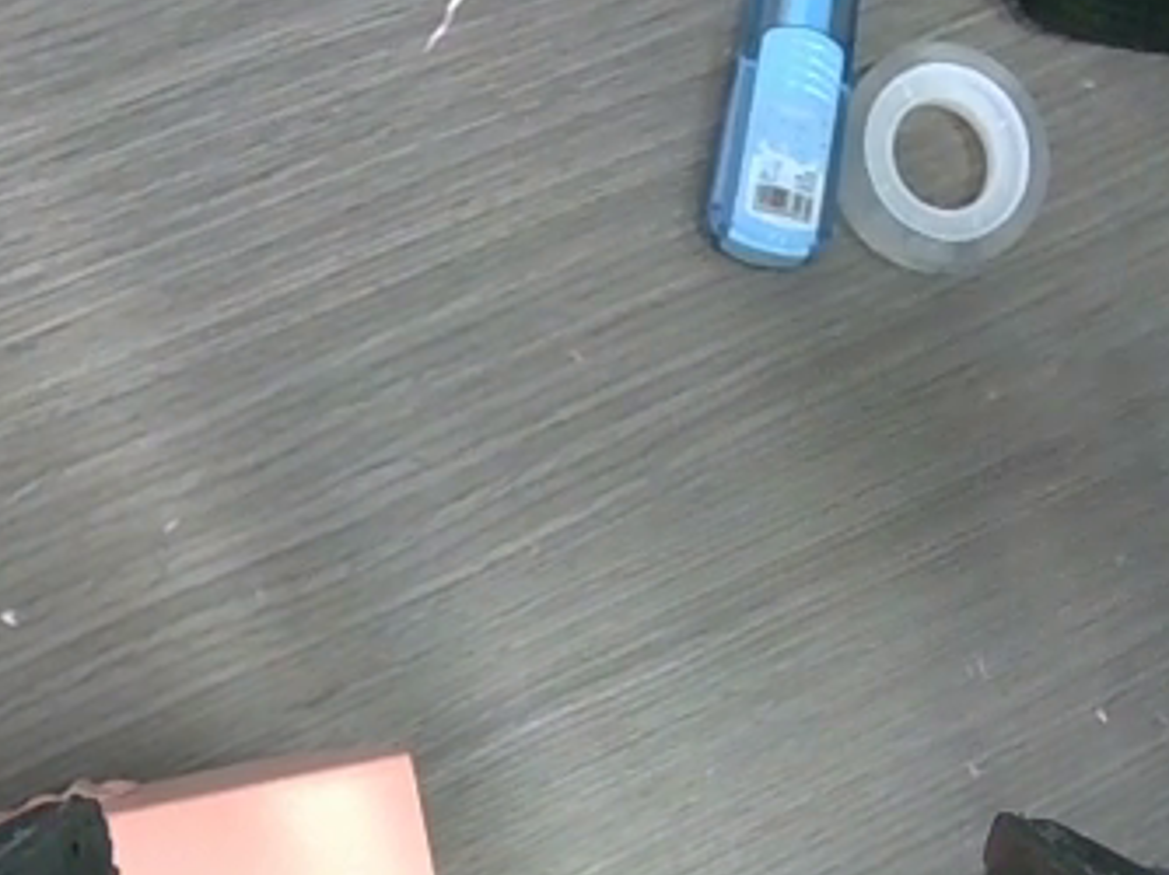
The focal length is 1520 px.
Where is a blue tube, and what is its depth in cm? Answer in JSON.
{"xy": [799, 22], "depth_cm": 32.5}
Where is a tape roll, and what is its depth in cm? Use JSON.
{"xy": [932, 82], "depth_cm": 33.8}
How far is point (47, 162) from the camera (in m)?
0.305
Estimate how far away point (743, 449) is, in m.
0.334
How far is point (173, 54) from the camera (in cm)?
31.1
